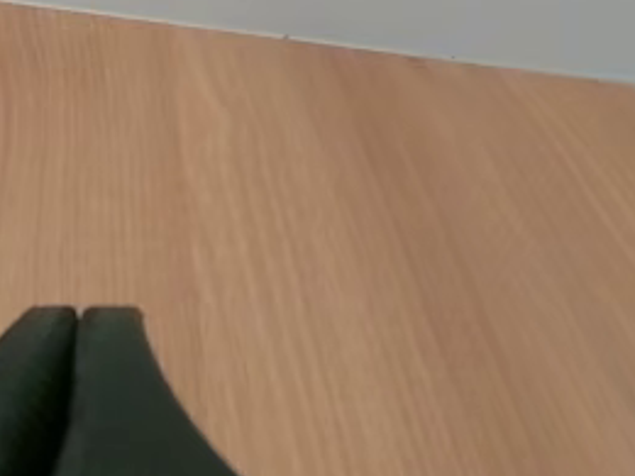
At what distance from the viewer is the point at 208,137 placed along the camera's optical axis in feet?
1.341

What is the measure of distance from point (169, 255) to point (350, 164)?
0.360 ft

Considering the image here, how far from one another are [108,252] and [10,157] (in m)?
0.064

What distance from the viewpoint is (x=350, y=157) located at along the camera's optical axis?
0.425 m

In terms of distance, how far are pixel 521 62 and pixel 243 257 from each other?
0.260 metres

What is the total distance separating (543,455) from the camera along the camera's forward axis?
320 mm

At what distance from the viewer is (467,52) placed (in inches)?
20.98

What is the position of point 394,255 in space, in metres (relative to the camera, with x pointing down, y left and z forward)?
(0.006, -0.029, 0.379)

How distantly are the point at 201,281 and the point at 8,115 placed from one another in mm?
119

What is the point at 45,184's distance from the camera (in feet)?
1.165

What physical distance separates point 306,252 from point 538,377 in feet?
0.299

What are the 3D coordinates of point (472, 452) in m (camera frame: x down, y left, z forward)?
(0.065, -0.046, 0.312)

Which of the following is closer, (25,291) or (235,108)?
(25,291)

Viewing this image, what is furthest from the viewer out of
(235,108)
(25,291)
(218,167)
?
(235,108)

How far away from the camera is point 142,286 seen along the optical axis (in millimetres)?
327

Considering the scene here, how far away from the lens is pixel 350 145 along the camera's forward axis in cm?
43.5

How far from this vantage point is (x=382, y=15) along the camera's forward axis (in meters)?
0.508

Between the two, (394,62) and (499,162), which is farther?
(394,62)

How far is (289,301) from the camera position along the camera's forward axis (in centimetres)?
34.2

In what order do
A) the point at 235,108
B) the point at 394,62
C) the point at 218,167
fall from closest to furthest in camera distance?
the point at 218,167 < the point at 235,108 < the point at 394,62

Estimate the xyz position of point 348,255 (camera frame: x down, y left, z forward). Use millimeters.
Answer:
(6, -11, 371)

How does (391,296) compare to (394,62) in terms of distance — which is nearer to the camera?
(391,296)

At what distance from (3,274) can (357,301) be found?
0.411 feet
